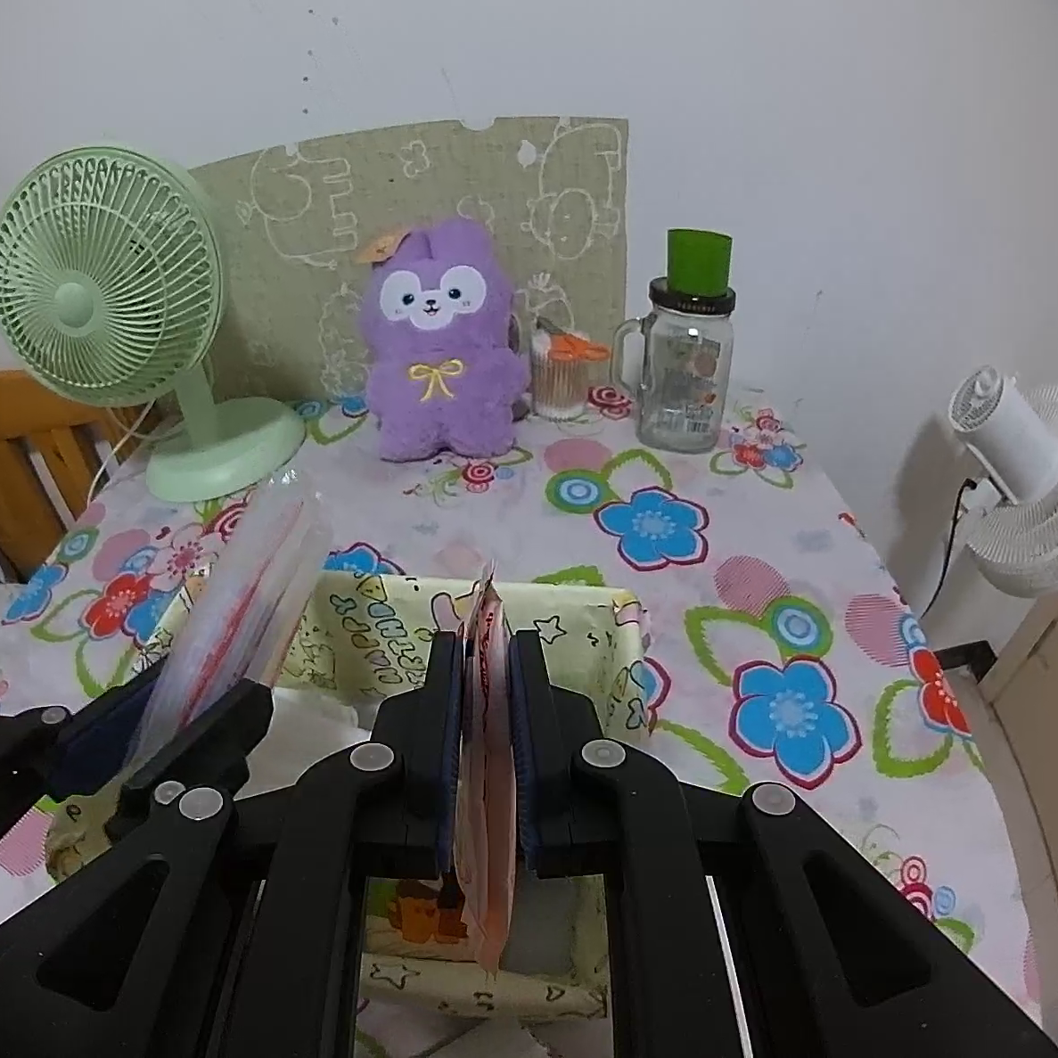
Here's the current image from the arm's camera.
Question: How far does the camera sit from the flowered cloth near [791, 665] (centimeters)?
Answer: Somewhere near 27.2 cm.

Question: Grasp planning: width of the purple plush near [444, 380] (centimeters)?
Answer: 12.0 cm

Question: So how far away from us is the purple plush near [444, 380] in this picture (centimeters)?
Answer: Maybe 43.0 cm.

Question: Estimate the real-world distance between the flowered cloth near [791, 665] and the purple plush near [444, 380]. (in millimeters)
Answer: Around 325 mm.

